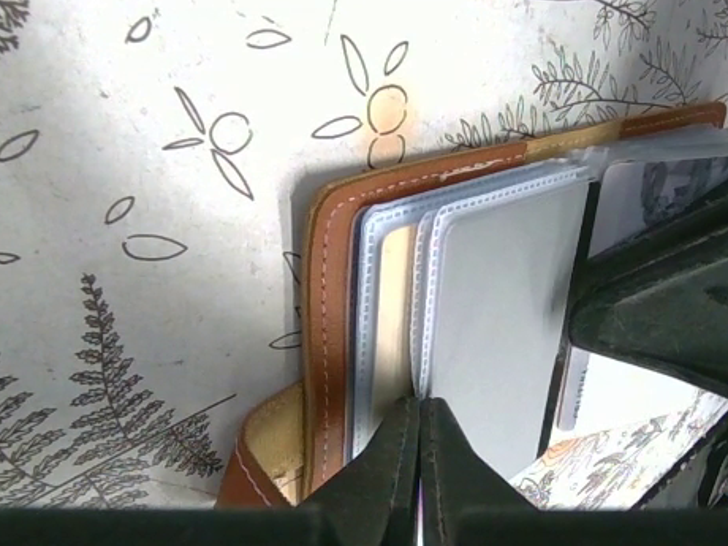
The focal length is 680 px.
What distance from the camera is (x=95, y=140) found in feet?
0.31

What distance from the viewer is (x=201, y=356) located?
0.392 feet

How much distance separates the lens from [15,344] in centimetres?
9.8

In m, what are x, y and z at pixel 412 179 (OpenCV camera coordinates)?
(0.009, -0.018, 0.131)

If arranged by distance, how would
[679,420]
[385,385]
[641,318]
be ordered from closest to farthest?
[385,385], [641,318], [679,420]

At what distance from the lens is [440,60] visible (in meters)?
0.13

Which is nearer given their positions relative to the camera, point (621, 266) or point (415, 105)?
point (415, 105)

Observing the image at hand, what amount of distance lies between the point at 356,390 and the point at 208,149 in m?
0.06

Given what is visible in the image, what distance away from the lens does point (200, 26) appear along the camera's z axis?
99 millimetres

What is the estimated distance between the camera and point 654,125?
0.614 ft

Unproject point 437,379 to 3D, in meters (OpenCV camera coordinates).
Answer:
(0.016, 0.023, 0.148)

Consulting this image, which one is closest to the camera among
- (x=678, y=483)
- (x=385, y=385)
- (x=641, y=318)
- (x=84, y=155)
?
(x=84, y=155)

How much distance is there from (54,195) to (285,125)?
0.04m

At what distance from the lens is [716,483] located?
1.252ft

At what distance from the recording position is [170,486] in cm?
12.6

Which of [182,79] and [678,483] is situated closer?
[182,79]

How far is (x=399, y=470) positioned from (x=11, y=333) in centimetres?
5.7

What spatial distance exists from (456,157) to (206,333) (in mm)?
60

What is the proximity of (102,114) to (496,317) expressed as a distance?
0.305 feet

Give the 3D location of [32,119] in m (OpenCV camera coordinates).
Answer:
(-0.041, -0.019, 0.090)

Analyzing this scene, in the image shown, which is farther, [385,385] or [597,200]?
[597,200]

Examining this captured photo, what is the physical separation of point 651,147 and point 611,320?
4.8 cm

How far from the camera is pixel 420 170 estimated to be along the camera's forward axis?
13.3 cm
